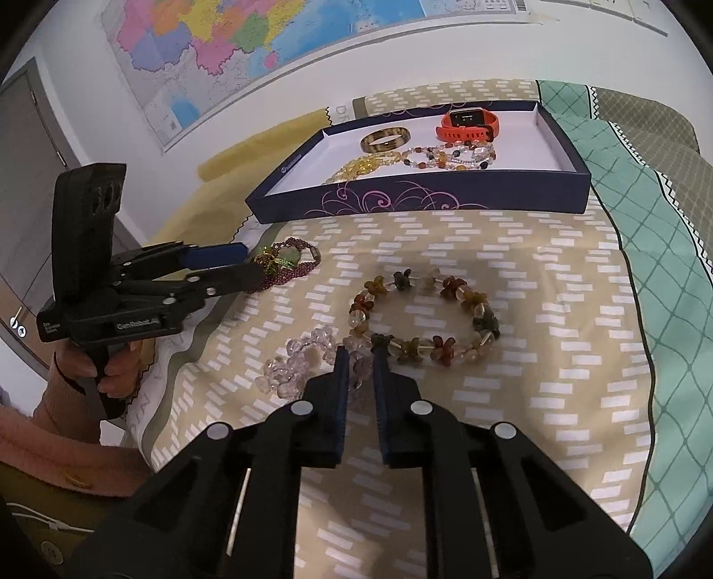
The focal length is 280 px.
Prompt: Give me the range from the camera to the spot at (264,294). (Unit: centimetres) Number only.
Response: 20

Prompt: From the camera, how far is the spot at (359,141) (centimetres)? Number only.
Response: 33

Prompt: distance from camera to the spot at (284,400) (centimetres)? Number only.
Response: 13

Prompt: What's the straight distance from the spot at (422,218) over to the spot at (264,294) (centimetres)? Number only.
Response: 13

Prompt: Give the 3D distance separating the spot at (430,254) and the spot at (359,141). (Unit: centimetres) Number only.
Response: 25

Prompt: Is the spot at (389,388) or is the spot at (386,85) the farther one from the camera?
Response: spot at (386,85)

